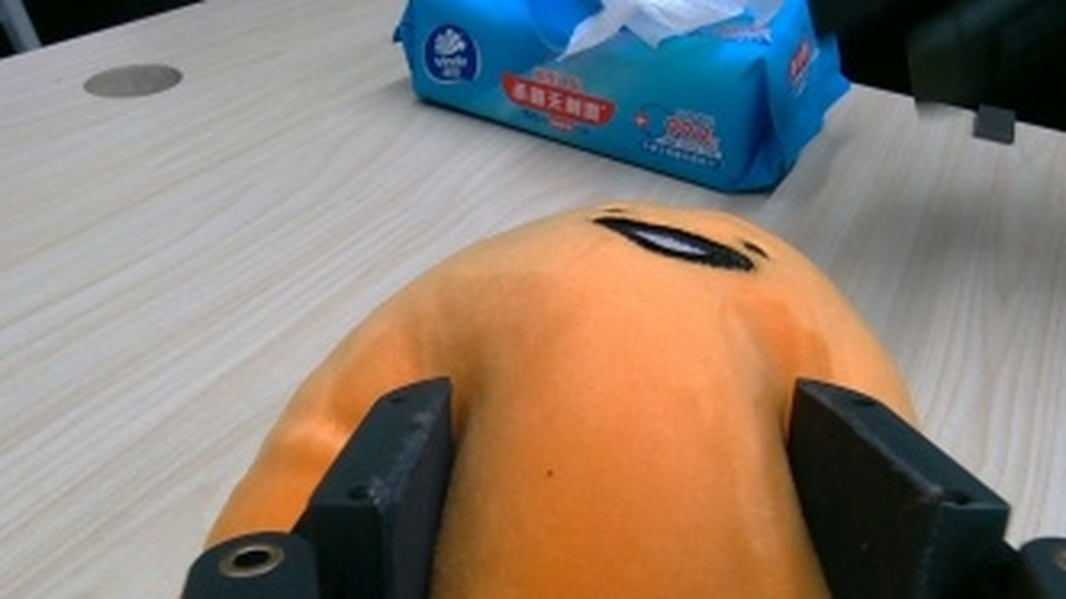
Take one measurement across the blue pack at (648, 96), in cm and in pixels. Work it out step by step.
Real span ~ 21.8 cm
Opposite edges: (423, 96), (838, 96)
Span in the image = 838 - 423 = 415 px
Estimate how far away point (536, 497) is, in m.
0.084
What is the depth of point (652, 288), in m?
0.101
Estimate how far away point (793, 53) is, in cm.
31.4
